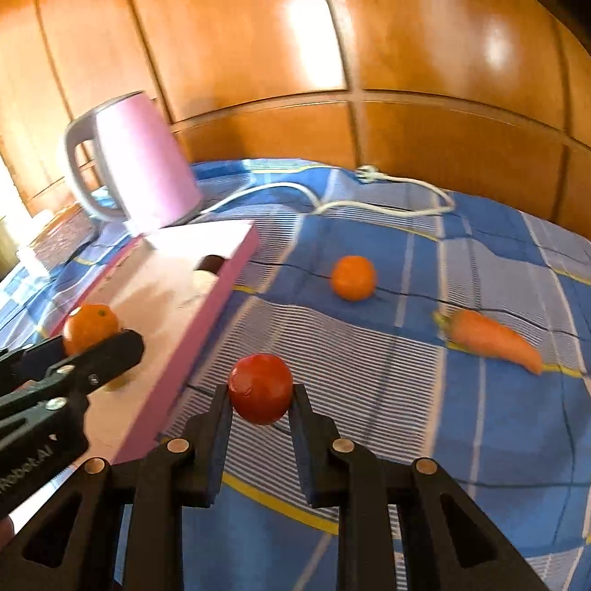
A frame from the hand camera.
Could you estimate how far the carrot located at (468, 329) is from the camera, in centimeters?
Estimated at 16.6cm.
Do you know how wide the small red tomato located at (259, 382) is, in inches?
Best guess: 1.0in.
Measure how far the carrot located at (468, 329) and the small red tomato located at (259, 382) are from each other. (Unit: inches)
Looks like 6.6in.
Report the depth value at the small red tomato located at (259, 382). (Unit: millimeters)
I'd say 107mm.
